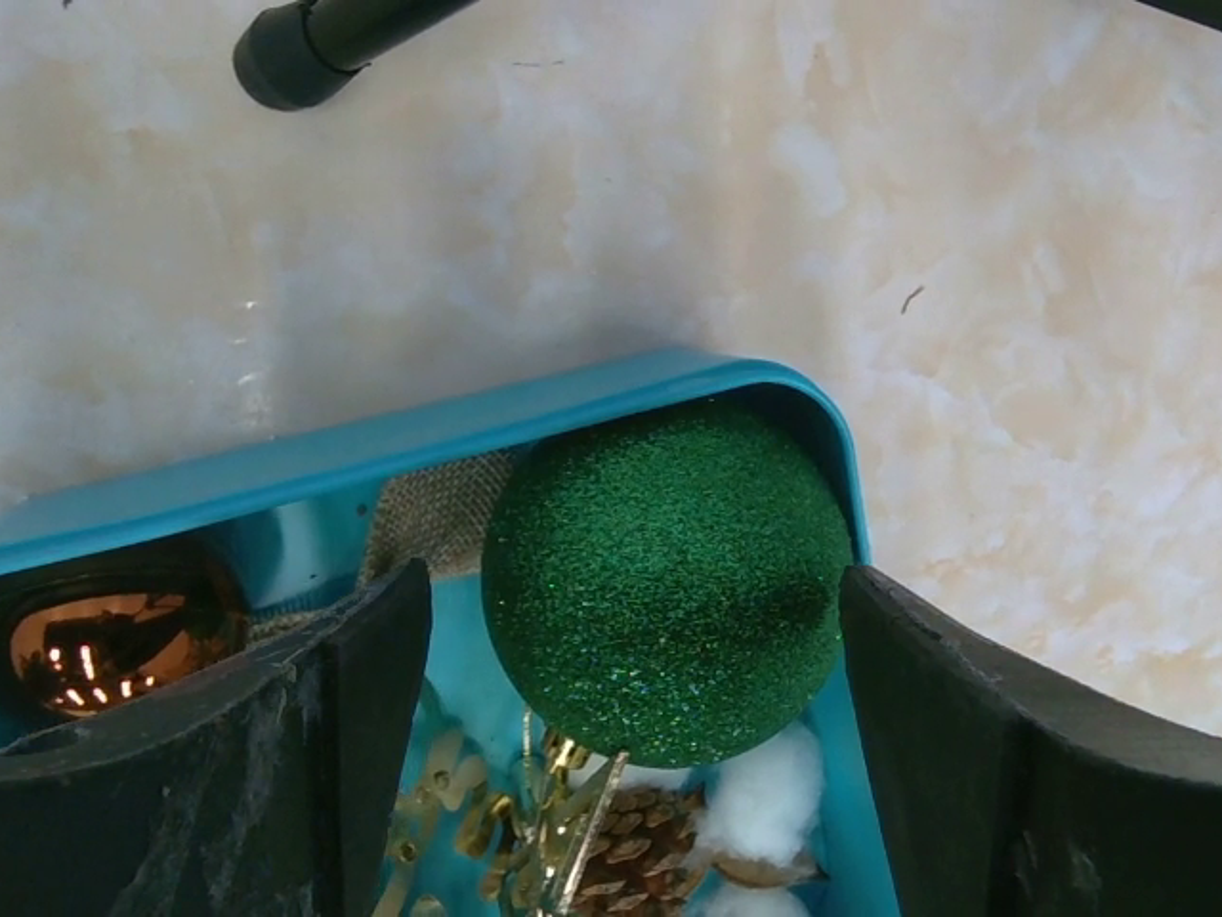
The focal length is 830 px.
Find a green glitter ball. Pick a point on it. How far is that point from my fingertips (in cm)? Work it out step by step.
Where the fingertips would meet: at (633, 578), depth ≈ 14.9 cm
Green glitter ball: at (669, 539), depth ≈ 14.7 cm
Forward = object depth − fingertip depth = 14.7 − 14.9 = -0.2 cm
Right of the fingertips ≈ 0.6 cm
Down from the fingertips ≈ -0.7 cm
Distance = √(forward² + right² + down²) = √((-0.2)² + 0.6² + (-0.7)²) = 0.9 cm
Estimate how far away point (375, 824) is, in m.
0.117
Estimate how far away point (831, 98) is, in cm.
21.4
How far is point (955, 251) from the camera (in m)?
0.232
